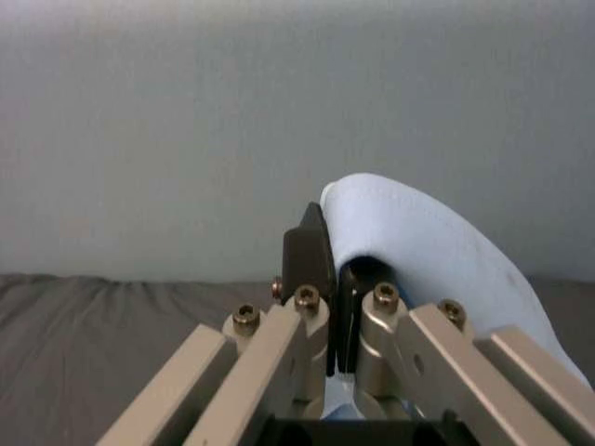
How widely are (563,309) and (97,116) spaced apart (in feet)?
2.42

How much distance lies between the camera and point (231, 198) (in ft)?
1.54

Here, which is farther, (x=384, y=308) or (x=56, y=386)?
(x=56, y=386)

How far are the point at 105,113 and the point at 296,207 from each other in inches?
11.21

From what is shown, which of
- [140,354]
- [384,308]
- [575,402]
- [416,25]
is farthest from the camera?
[140,354]

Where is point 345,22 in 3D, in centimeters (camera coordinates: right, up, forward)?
(5.8, 17.4, 34.4)

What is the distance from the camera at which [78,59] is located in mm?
380

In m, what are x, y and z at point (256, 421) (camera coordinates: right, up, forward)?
(-0.008, -0.029, 0.060)

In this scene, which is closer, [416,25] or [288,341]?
[288,341]

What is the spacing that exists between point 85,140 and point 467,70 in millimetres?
515

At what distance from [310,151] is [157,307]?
1.110 ft

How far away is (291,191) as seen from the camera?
459mm

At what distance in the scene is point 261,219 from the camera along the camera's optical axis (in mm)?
490

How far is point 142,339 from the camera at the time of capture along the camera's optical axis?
0.48 meters

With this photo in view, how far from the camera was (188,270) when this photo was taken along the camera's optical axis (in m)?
0.56

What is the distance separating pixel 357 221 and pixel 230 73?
0.31m

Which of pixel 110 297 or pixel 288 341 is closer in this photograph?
pixel 288 341

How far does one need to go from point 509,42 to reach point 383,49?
141 millimetres

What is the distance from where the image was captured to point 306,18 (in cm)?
34.5

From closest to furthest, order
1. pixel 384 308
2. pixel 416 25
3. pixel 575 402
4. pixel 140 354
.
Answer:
pixel 575 402 < pixel 384 308 < pixel 416 25 < pixel 140 354

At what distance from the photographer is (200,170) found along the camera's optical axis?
17.58 inches

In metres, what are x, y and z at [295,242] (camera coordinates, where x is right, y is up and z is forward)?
(0.000, -0.005, 0.121)

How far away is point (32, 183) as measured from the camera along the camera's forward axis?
0.47m
